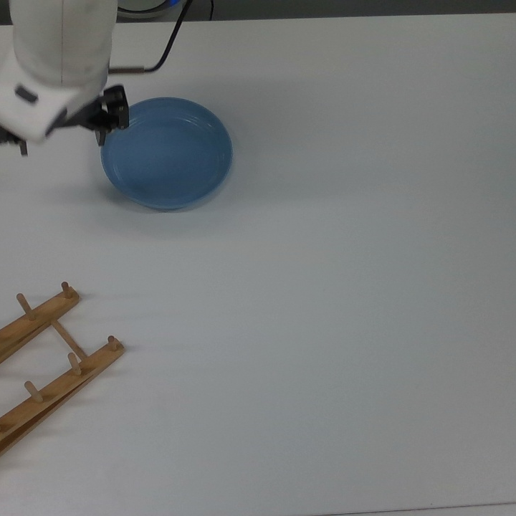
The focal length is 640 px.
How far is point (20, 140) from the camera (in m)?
0.729
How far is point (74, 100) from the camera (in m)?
0.590
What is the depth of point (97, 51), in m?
0.552
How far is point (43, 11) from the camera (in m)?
0.481
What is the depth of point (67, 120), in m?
0.655
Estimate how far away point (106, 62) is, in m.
0.585
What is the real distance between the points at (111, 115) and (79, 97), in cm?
16.5
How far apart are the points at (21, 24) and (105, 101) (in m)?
0.200
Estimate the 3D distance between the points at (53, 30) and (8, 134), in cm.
23.4
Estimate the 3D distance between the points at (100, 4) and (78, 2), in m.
0.021
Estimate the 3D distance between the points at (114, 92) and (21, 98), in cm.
15.2
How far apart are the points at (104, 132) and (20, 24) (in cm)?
25.5
